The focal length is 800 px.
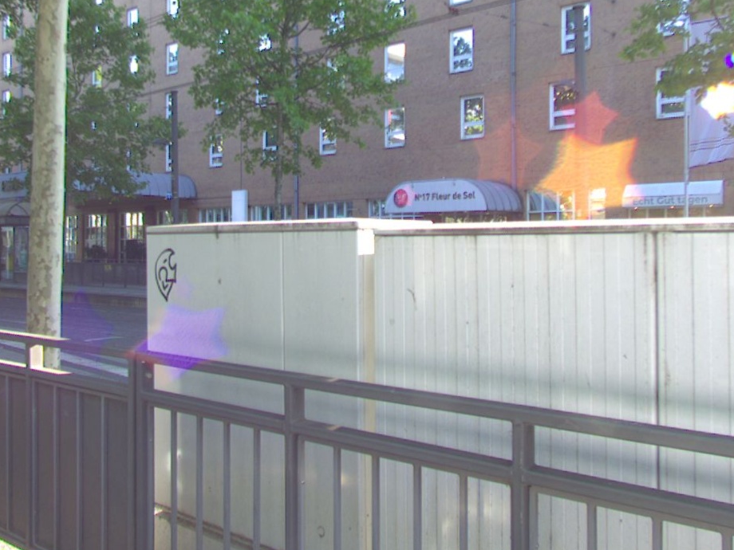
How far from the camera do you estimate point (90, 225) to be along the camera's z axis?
5015 centimetres

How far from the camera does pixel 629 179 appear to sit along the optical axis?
2883cm

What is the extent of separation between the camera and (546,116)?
3066cm

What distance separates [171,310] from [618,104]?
702 inches

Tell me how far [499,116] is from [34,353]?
24606 mm

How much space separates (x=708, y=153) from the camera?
22.7 meters

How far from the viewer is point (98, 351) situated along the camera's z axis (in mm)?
12576

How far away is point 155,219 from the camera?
9.83ft

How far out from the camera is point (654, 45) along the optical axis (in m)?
15.0

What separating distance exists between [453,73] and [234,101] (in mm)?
14878

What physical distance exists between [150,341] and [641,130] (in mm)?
20709

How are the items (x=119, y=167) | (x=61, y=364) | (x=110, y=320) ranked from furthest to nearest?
1. (x=119, y=167)
2. (x=110, y=320)
3. (x=61, y=364)

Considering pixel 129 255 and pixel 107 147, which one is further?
pixel 129 255

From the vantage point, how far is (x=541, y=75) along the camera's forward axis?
30.7 metres

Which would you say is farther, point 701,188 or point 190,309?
point 701,188

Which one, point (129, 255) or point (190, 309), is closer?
point (190, 309)

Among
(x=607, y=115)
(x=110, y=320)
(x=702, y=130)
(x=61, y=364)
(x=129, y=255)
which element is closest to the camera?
(x=61, y=364)

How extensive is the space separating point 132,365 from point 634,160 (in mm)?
23031

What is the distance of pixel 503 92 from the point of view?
104 feet

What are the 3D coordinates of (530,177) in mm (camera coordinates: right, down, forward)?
(6206, -3665, 31147)

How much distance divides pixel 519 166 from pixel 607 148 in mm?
3429

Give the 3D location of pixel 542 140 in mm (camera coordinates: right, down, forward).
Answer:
(6565, -4990, 30791)

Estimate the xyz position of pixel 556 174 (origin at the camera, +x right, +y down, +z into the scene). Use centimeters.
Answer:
(702, -370, 3048)
